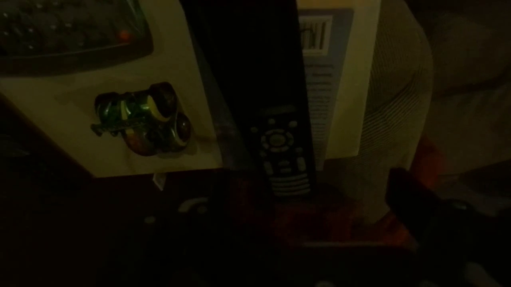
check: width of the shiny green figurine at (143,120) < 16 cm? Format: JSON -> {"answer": true}
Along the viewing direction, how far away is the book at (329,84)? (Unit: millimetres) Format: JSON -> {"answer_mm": 220}
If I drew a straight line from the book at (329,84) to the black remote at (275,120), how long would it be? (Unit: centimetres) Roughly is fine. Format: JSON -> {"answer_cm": 5}
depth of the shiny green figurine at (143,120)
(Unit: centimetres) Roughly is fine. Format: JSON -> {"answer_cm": 24}
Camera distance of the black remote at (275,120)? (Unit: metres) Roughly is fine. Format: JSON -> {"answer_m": 0.21}
